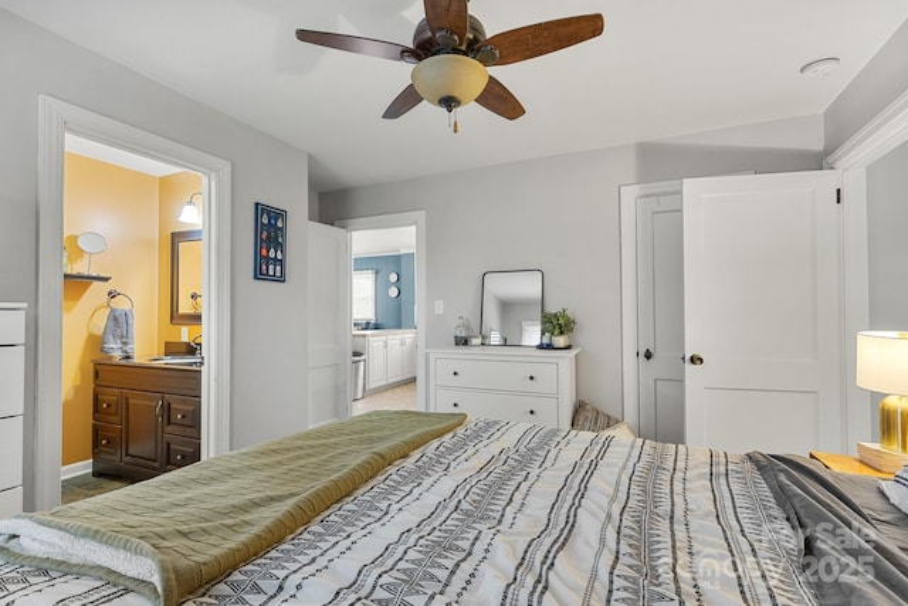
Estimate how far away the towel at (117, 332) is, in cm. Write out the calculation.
Opposite edges: (117, 307), (117, 355)
Real size ≈ 37.3 cm
Apparent size = 355 − 307 = 48 px
Focal length ≈ 450 px
Distance = focal length × real size ÷ apparent size = 450 × 37.3 ÷ 48 = 349.7 cm
